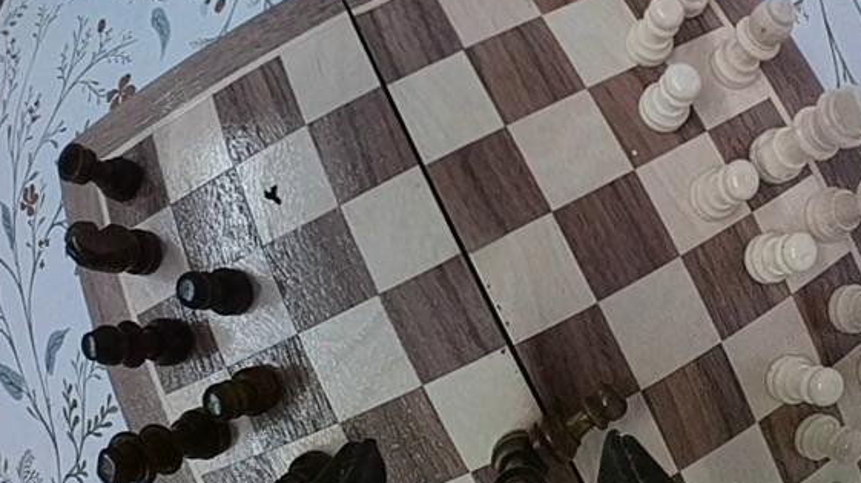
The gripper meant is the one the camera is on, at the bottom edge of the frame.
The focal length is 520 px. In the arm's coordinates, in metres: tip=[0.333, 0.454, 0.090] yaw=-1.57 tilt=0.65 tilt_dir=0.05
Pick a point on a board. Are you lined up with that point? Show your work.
Board: pixel (484, 249)
Going straight down, the gripper lands at: (494, 411)
Error right in the image: about -0.002 m
Error up in the image: about 0.048 m
Image right, in the arm's axes = (cos(yaw), sin(yaw)) = (cos(-1.57), sin(-1.57)) = (0.001, -1.000)
Image up, in the arm's axes = (-sin(yaw), cos(yaw)) = (1.000, 0.001)
Move = error right * image right + error up * image up = -0.002 * (0.001, -1.000) + 0.048 * (1.000, 0.001) = (0.048, 0.002) m
Goal = tip + move = (0.333, 0.454) + (0.048, 0.002) = (0.381, 0.456) m
Length of the move = sqrt(0.048^2 + 0.002^2) = 0.048 m
Lined up (within 0.02 m)? 0.048 >= 0.02, so no
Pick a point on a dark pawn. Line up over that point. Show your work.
Dark pawn: pixel (118, 177)
Going straight down, the gripper lands at: (494, 411)
Error right in the image: about -0.133 m
Error up in the image: about 0.074 m
Image right, in the arm's axes = (cos(yaw), sin(yaw)) = (cos(-1.57), sin(-1.57)) = (0.001, -1.000)
Image up, in the arm's axes = (-sin(yaw), cos(yaw)) = (1.000, 0.001)
Move = error right * image right + error up * image up = -0.133 * (0.001, -1.000) + 0.074 * (1.000, 0.001) = (0.074, 0.133) m
Goal = tip + move = (0.333, 0.454) + (0.074, 0.133) = (0.407, 0.587) m
Length of the move = sqrt(0.074^2 + 0.133^2) = 0.152 m
Lined up before the move (within 0.02 m)? 0.152 >= 0.02, so no
